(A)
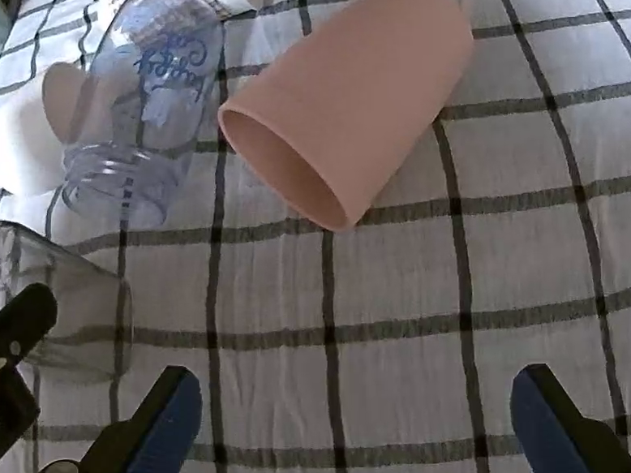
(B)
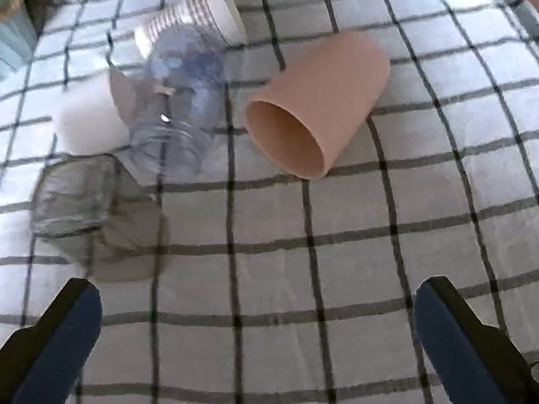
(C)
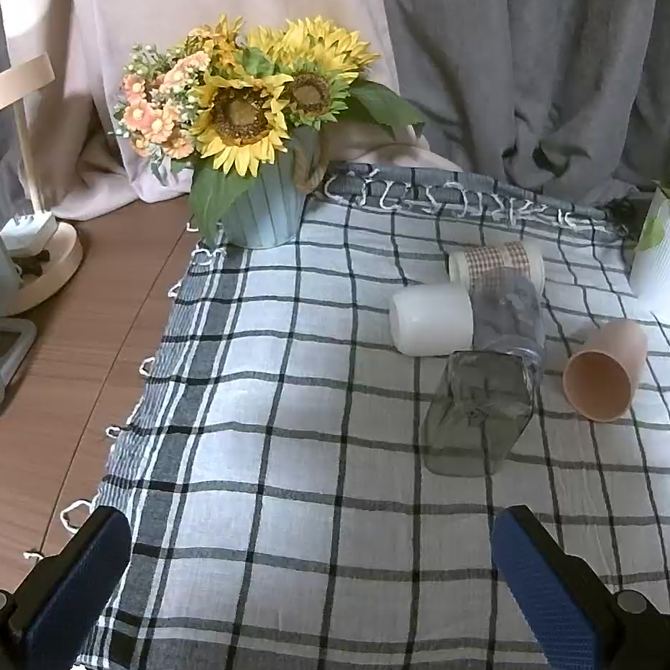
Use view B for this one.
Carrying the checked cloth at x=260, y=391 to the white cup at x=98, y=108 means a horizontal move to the left in the frame.
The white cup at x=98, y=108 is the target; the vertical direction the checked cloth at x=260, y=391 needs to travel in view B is up.
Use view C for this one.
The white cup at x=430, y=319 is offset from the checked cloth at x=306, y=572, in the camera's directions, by 0.106 meters to the right, 0.187 meters up and 0.080 meters forward.
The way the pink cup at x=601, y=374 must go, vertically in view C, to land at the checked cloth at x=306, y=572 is down.
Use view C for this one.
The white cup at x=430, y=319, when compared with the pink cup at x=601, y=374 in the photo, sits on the left.
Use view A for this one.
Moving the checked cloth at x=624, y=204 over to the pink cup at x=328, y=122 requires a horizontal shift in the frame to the left.
